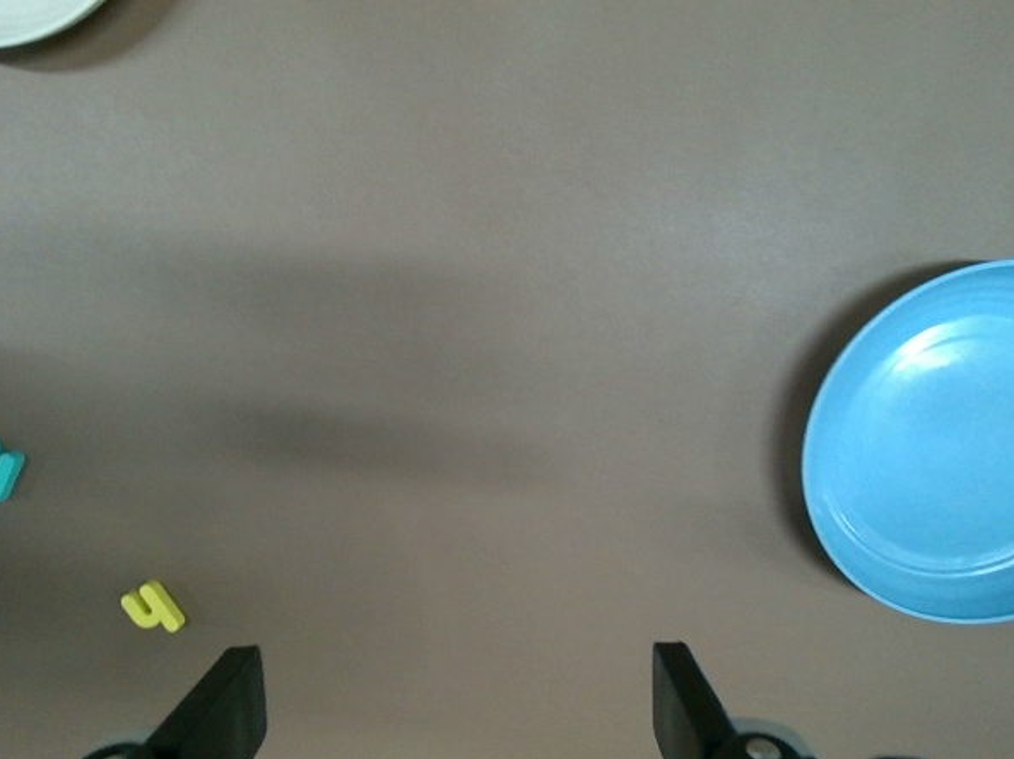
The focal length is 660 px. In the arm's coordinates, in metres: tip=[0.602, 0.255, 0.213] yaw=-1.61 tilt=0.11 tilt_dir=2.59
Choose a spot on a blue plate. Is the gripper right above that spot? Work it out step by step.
Blue plate: pixel (927, 426)
Spot straight below the gripper: (500, 438)
Gap right in the image ≈ 0.235 m
Gap up in the image ≈ 0.008 m
Image right, in the arm's axes = (cos(yaw), sin(yaw)) = (cos(-1.61), sin(-1.61)) = (-0.039, -0.999)
Image up, in the arm's axes = (-sin(yaw), cos(yaw)) = (0.999, -0.039)
Move = gap right × image right + gap up × image up = 0.235 × (-0.039, -0.999) + 0.008 × (0.999, -0.039) = (-0.001, -0.235) m
New position = tip + move = (0.602, 0.255) + (-0.001, -0.235) = (0.601, 0.020) m
Distance to move = √((-0.001)² + (-0.235)²) = 0.235 m
Lined up (within 0.02 m)? 0.235 ≥ 0.02, so no
